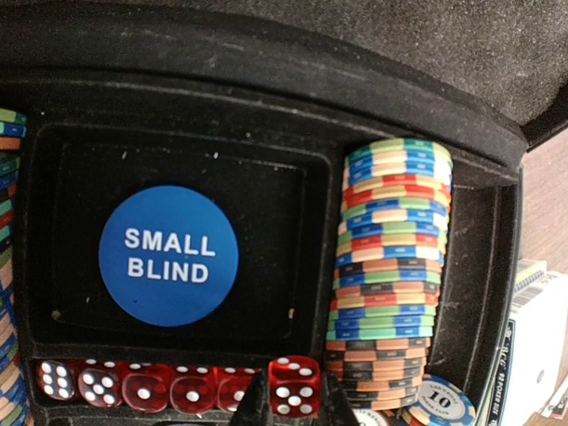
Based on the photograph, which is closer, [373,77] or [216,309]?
[373,77]

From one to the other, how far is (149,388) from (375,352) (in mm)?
74

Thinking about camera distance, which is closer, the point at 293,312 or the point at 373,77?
the point at 373,77

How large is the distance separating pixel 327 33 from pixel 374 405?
0.12m

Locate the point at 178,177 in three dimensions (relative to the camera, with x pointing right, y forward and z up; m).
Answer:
(-0.036, 0.103, 0.012)

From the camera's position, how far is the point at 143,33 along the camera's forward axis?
0.222ft

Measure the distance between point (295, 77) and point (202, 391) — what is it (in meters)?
0.10

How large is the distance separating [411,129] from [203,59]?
6.9 centimetres

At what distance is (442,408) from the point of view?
10.7cm

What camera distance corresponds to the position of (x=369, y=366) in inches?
3.44

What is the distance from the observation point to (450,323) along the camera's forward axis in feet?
0.44

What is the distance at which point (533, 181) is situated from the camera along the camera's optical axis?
0.569ft

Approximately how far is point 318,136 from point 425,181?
0.04 m

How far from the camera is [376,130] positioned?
0.285 feet

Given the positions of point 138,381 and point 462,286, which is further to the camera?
point 462,286

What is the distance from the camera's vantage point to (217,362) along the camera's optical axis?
0.10 meters

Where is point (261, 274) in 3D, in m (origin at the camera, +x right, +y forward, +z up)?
(-0.008, 0.112, -0.022)

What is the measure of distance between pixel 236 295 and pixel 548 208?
23.4cm

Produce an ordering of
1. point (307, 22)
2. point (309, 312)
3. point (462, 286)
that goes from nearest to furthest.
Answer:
point (307, 22)
point (309, 312)
point (462, 286)

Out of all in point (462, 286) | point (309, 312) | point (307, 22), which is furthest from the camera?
point (462, 286)

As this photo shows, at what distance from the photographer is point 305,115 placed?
81 mm

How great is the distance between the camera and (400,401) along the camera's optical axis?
87 mm

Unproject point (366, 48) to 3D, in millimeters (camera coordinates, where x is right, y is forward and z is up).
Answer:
(25, 86, 51)
